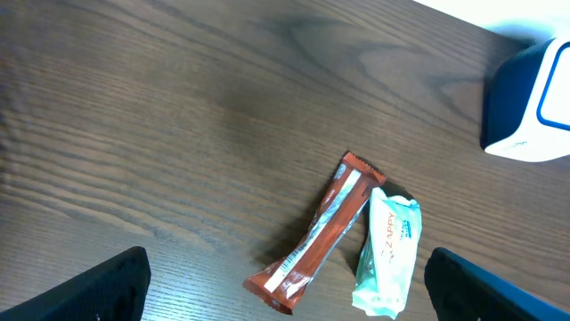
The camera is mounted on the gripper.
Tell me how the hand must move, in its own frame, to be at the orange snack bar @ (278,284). 0.7 centimetres to the left / 13.7 centimetres down / 10.9 centimetres forward
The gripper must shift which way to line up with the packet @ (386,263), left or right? Right
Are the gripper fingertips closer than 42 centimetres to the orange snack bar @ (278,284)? Yes
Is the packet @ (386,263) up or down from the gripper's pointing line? Down
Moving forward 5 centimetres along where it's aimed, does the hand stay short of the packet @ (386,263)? Yes
